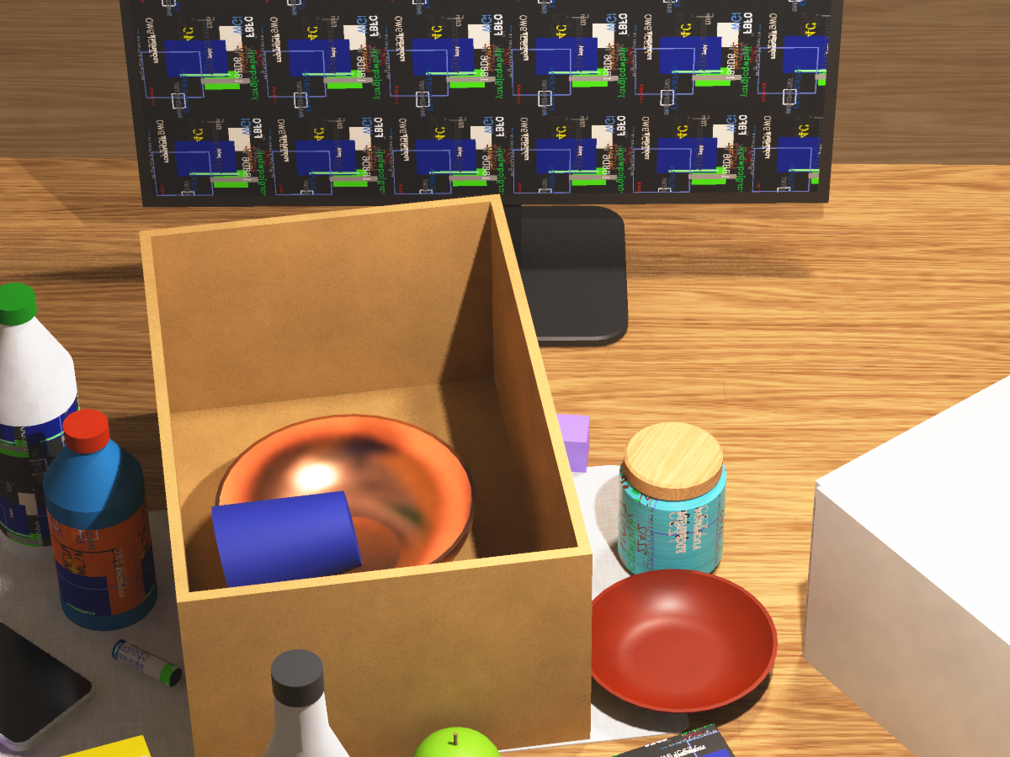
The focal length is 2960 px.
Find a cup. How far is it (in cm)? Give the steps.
Position in the image: (285, 538)
Opposite edges: (218, 547), (354, 531)
Size in pixels = √((354 − 218)² + (547 − 531)²) = 137 px
Actual size ≈ 9.0 cm
Distance = focal length × actual size ÷ size in pixels = 2960 × 9.0 ÷ 137 = 194.5 cm
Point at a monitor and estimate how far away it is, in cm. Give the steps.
Position in the image: (490, 117)
Opposite edges: (139, 173), (830, 173)
Size in pixels = 830 − 139 = 691 px
Actual size ≈ 52.8 cm
Distance = focal length × actual size ÷ size in pixels = 2960 × 52.8 ÷ 691 = 226.2 cm
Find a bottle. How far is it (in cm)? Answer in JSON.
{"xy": [29, 420], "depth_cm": 201.4}
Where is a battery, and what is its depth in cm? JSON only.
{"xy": [146, 663], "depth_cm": 200.5}
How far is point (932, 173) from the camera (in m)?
2.440
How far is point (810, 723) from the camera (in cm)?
197.5
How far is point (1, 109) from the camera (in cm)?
386.4
